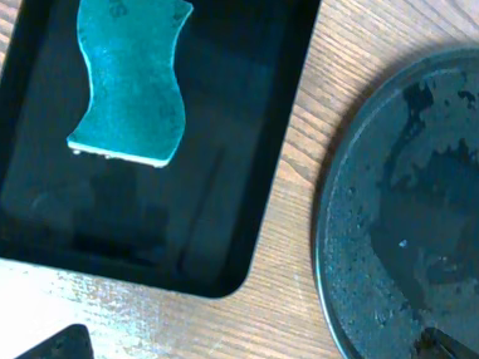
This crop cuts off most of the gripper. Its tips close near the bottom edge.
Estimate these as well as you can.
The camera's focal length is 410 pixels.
From the fingertips, how far forward (along the gripper axis) is the rectangular tray at (104,216) (centimetres)?
Around 19.5 cm
What's the left-right separation from the fingertips to the rectangular tray at (104,216) (centimetres)?
Left 11.0 cm
